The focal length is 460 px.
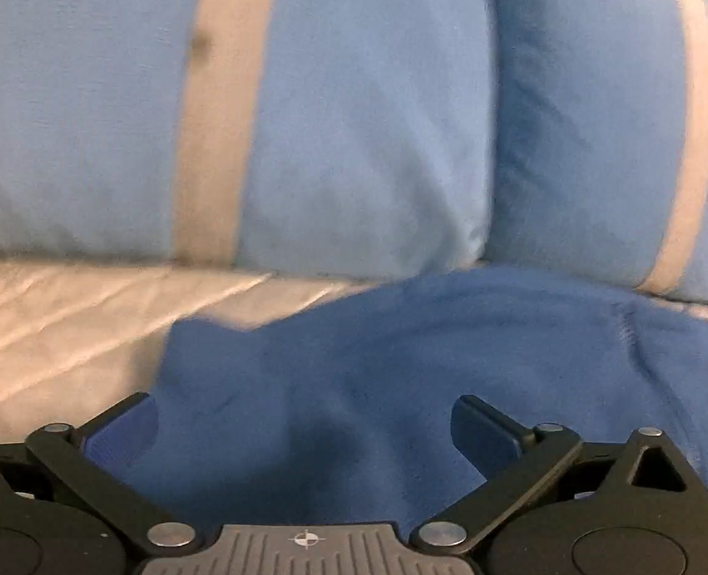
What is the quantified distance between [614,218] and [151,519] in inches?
14.18

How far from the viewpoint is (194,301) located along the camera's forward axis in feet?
0.905

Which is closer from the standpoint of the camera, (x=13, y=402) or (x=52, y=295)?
(x=13, y=402)

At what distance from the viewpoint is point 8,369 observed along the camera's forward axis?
200mm

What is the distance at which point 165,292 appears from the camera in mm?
274

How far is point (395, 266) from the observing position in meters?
0.304

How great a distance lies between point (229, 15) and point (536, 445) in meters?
0.251

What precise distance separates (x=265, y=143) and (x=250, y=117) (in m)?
0.018

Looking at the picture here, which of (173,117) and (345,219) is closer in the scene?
(173,117)

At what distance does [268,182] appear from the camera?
0.259 meters

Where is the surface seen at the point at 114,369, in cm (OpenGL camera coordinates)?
(-13.0, -4.5, -22.1)

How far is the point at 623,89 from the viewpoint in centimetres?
27.7

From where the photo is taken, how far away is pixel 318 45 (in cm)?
23.6

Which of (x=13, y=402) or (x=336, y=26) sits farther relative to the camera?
(x=336, y=26)

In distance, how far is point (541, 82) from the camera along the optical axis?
11.04 inches

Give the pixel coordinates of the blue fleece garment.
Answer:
[432,375]

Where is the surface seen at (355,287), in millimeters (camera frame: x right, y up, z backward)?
(1, 0, -309)

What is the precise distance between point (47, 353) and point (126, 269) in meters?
0.085
